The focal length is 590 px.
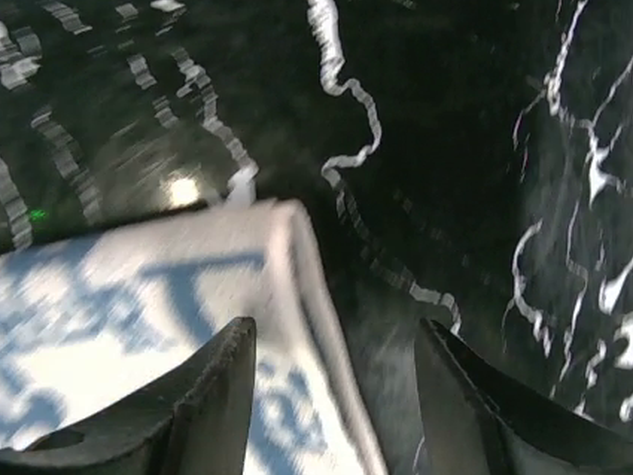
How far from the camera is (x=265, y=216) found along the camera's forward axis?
0.518 ft

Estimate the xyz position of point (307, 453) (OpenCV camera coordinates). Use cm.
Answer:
(-0.3, 6.7, 18.0)

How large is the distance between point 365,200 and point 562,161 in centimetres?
5.5

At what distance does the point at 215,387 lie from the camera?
0.332 feet

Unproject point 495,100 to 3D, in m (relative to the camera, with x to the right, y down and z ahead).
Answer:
(0.048, -0.036, 0.155)

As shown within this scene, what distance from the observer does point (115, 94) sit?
168 millimetres

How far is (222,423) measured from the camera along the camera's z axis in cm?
10.6

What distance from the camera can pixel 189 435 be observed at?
84 mm

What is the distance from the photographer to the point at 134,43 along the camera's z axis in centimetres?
16.4

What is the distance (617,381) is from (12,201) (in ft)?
0.633

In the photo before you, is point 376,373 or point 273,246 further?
point 376,373

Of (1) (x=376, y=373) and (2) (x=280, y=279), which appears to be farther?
(1) (x=376, y=373)

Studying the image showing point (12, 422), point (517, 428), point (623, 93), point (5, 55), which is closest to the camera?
point (517, 428)

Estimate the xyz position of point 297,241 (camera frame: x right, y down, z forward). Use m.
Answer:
(-0.005, 0.001, 0.161)

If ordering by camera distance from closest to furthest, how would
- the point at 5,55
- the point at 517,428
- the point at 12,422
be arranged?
1. the point at 517,428
2. the point at 5,55
3. the point at 12,422

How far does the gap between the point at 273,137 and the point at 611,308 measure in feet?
0.360

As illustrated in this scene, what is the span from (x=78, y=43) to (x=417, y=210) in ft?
0.347

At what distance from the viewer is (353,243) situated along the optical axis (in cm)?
17.1

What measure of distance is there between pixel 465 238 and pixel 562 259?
28 millimetres

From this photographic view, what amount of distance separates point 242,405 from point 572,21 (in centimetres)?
12.5

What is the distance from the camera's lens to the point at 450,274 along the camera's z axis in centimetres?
16.9

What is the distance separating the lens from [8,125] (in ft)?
0.575

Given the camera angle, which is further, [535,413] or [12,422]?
[12,422]
